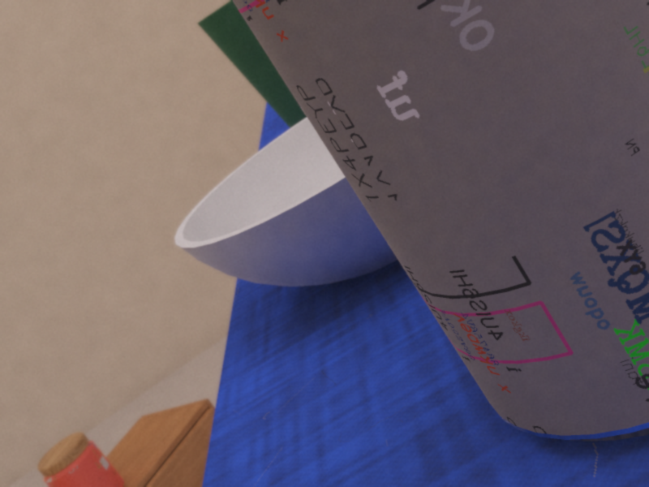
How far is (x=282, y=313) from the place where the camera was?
303 millimetres

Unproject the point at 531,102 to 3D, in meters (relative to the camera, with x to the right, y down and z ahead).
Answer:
(0.028, -0.019, 0.128)

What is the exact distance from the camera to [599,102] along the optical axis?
12.8cm

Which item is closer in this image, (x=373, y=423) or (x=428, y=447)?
(x=428, y=447)

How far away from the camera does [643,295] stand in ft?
0.446

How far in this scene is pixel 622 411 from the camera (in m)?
0.145

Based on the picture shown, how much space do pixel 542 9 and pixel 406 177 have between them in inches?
1.21

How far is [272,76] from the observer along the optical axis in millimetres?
439

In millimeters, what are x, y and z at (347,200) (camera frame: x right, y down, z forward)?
(6, -11, 246)

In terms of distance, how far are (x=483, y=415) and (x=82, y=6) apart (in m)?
3.020

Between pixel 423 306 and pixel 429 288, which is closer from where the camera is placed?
pixel 429 288

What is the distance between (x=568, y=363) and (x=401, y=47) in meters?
0.054

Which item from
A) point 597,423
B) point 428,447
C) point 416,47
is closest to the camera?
point 416,47

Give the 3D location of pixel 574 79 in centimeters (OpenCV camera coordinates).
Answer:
(3.3, -2.2, 12.7)

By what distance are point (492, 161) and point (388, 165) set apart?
0.016m

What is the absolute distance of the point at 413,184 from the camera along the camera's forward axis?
14.0 cm

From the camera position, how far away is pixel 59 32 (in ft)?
9.825

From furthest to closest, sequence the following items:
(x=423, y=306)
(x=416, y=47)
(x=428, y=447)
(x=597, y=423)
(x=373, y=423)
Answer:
1. (x=423, y=306)
2. (x=373, y=423)
3. (x=428, y=447)
4. (x=597, y=423)
5. (x=416, y=47)

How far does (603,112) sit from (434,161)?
0.94 inches

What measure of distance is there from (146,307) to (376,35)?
3.144 m

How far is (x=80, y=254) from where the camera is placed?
123.22 inches

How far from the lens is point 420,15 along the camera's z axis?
0.411 ft
